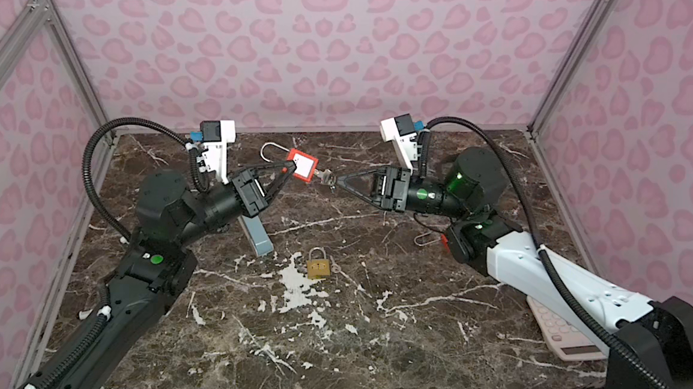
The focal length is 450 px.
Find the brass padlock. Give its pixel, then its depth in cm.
(316, 268), 95.2 cm
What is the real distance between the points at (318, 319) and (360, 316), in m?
0.083
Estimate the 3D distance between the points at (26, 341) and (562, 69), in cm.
135.4
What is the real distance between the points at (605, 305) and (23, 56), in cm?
109.0
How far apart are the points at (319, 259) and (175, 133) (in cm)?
47.6
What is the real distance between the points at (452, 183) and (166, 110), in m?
0.849
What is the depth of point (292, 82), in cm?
114.8
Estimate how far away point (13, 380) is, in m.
0.873
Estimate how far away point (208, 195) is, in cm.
62.0
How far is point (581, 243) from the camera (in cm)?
105.5
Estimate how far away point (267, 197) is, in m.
0.636
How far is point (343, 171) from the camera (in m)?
1.140
